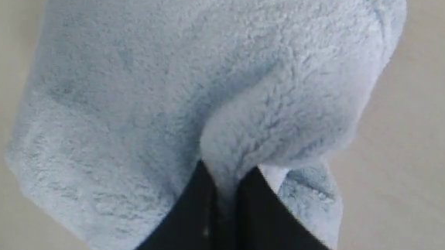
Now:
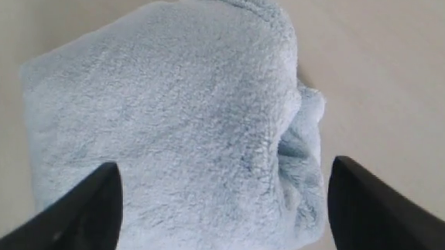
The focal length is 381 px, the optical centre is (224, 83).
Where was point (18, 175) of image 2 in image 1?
[7, 214]
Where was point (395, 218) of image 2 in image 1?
on the gripper
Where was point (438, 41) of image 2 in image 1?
out of view
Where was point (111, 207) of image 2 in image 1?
on the gripper
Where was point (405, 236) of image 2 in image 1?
on the gripper
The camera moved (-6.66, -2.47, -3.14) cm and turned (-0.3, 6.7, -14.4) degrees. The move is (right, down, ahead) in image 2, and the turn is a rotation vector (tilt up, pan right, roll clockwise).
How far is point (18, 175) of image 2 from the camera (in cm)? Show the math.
In image 1: (7, 214)
Lens distortion: small
Without the rotation = (7, 214) rotated by (0.3, -6.7, 14.4) degrees = (-84, 154)
Disparity in x = -84 - 18 = -102 px
Pixels from centre = -84 - 224 = -308 px
Depth = (focal length * move right - pixels from centre * move ahead) / disparity = (381 * (-6.66) - (-308) * (-3.14)) / (-102) = (-2537.46 - 967.12) / (-102) = -3504.58 / (-102) = 34.4 cm
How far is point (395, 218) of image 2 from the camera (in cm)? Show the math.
In image 1: it moves with the camera, so can't triangulate
Estimated depth ≈ 8.1 cm
